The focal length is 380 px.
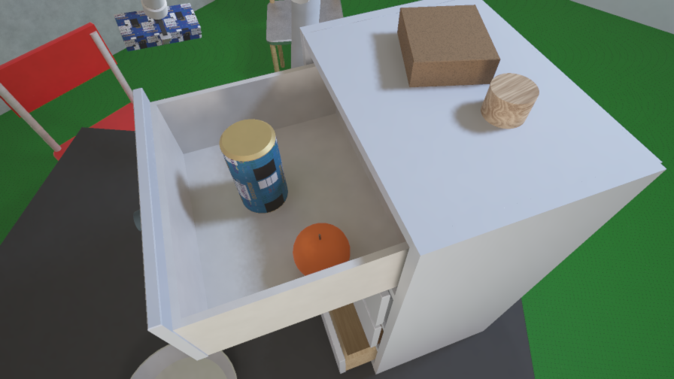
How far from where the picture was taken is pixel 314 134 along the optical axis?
1.983ft

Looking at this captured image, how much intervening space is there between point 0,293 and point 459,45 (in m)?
1.191

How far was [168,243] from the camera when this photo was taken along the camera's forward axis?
383 millimetres

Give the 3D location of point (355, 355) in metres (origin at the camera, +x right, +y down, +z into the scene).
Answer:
(0.036, 0.322, 0.730)

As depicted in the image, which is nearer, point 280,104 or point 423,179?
point 423,179

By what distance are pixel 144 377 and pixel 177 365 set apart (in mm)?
66

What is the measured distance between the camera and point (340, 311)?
0.880 m

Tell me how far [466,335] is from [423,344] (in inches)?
5.96

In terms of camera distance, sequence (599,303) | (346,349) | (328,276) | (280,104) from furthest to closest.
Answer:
(599,303) > (346,349) > (280,104) > (328,276)

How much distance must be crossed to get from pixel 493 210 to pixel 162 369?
2.658 feet

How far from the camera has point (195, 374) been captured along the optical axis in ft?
2.700

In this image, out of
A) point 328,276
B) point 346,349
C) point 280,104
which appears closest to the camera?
point 328,276

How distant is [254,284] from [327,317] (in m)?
0.329

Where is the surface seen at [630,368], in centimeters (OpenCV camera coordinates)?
(116.9, 71.4, 149.5)

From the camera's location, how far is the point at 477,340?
855mm

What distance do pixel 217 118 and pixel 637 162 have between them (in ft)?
1.691

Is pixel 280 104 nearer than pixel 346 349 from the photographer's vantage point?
Yes

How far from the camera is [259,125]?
44.8 centimetres

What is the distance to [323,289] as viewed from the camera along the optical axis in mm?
383

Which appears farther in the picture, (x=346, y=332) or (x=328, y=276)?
(x=346, y=332)

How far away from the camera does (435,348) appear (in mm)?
825

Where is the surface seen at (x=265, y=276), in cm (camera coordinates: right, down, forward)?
(-8.9, 10.8, 46.8)

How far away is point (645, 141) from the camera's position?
2170 millimetres
